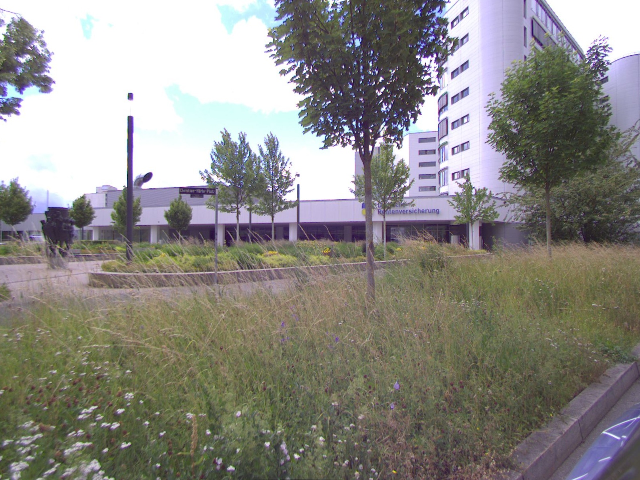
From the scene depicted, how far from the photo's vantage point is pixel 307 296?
7.00 metres

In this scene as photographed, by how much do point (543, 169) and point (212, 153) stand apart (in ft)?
50.0

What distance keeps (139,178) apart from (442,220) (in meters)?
47.8

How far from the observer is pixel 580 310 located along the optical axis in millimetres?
6493

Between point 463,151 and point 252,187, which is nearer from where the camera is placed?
point 252,187

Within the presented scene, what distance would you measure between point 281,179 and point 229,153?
5139 mm

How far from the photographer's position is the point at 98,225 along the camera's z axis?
52914 mm

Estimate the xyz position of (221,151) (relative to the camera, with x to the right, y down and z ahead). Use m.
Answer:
(-4.97, -4.27, 19.55)

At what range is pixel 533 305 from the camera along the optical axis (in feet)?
22.1

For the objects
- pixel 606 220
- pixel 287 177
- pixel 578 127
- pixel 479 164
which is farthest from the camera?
pixel 479 164

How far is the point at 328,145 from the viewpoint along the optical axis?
6.20 meters

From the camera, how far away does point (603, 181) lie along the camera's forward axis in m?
17.3

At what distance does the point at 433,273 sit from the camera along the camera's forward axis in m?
8.22

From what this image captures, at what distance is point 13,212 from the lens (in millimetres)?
29085

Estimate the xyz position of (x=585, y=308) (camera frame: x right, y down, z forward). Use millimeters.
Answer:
(4249, 1055, 6652)

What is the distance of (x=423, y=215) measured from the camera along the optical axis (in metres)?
42.1

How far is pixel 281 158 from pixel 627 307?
19.2 meters

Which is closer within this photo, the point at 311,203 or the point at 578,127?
the point at 578,127

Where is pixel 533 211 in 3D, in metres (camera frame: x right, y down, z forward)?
(10.44, -1.35, 20.13)

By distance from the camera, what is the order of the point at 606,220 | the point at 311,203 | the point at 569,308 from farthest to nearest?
the point at 311,203
the point at 606,220
the point at 569,308

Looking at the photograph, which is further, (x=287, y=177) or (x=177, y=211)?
(x=177, y=211)

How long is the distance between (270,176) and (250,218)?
25438mm

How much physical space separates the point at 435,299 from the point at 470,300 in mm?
606
